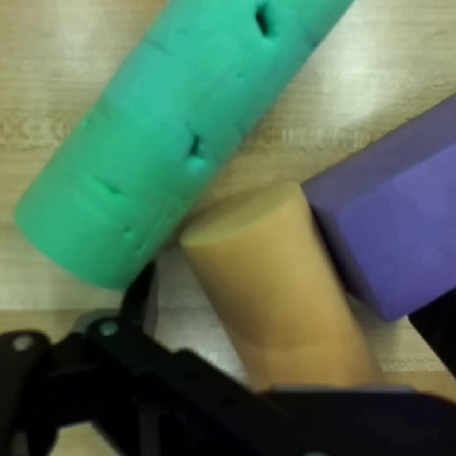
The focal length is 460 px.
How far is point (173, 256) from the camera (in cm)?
15.4
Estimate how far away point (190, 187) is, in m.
0.118
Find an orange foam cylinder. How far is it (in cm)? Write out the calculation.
Position in the image: (253, 246)
Opposite edges: (224, 326), (337, 276)
Size in the image = sqrt((337 - 224)**2 + (326 - 276)**2) = 124 px
True size ~ 3.3 cm
Distance = focal length * true size / size in the image = 460 * 3.3 / 124 = 12.2 cm
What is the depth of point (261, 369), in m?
0.126
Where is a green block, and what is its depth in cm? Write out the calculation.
Position in the image: (218, 56)
Opposite edges: (120, 66), (232, 154)
Size in the image = sqrt((232 - 120)**2 + (154 - 66)**2) = 142 px
True size ~ 3.5 cm
Distance = focal length * true size / size in the image = 460 * 3.5 / 142 = 11.3 cm
